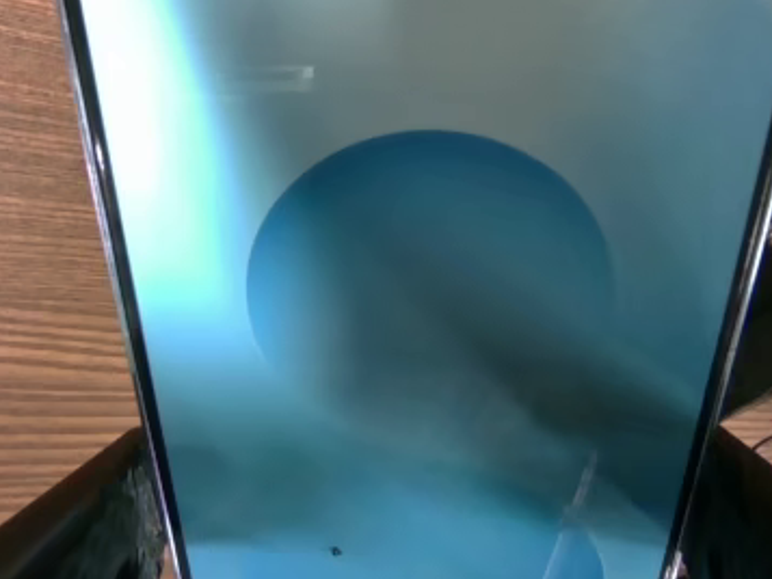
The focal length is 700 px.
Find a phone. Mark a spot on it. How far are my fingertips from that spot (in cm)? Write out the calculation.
Where the fingertips would meet: at (419, 465), depth ~ 9.5 cm
Phone: at (435, 46), depth ~ 6.6 cm
Ahead = object depth - fingertip depth = 6.6 - 9.5 = -2.9 cm
Right of the fingertips ~ 0.2 cm
Down from the fingertips ~ -5.0 cm
Total distance = sqrt(ahead**2 + right**2 + down**2) = sqrt((-2.9)**2 + 0.2**2 + (-5.0)**2) = 5.8 cm
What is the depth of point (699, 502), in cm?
8.8
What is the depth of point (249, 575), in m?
0.09
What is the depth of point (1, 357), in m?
0.22
